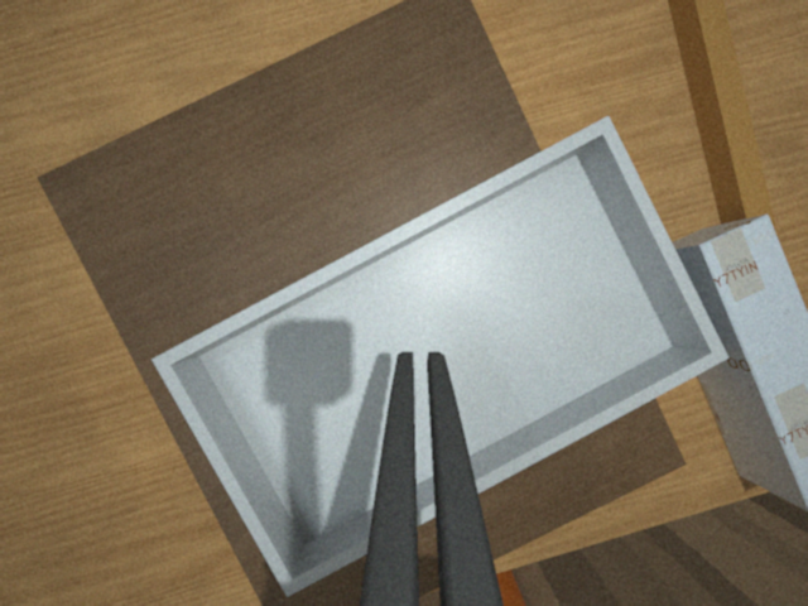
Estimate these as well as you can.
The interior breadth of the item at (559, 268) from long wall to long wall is 13.8 centimeters.
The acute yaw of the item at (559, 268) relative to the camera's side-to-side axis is 28 degrees.
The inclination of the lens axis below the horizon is 88 degrees.
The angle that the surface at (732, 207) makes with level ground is 90 degrees.
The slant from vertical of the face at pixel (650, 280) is 0 degrees.
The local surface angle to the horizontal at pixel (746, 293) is 0 degrees.
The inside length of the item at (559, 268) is 26.9 centimeters.
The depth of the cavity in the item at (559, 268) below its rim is 2.2 centimeters.
